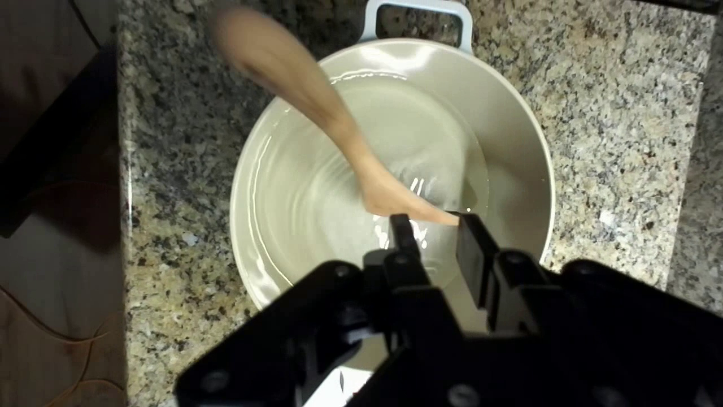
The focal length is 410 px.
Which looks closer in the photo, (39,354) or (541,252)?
(541,252)

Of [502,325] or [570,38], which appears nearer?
[502,325]

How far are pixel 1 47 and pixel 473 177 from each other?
1.218 m

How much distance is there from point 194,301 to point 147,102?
0.180 metres

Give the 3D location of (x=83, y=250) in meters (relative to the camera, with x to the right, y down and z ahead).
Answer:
(-0.775, 0.128, 1.144)

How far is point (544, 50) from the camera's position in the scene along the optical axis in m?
0.421

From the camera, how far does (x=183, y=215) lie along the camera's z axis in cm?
36.7

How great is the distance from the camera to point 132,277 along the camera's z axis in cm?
36.6

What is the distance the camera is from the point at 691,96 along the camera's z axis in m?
0.474

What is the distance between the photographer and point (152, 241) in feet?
1.198

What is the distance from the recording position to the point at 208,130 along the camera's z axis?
361mm

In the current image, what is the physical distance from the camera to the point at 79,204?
1121 mm

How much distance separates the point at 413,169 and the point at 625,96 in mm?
259

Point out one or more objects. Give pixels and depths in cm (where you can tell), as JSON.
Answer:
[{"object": "countertop", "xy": [622, 125], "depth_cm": 45.9}, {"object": "pot", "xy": [288, 219], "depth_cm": 37.2}, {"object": "spatula", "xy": [306, 95]}]

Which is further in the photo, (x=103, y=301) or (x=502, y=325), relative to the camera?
(x=103, y=301)

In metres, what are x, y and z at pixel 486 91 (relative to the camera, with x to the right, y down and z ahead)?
(0.095, -0.087, 0.321)

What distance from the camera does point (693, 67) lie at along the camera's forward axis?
0.469m

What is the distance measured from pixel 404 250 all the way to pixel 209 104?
0.286m
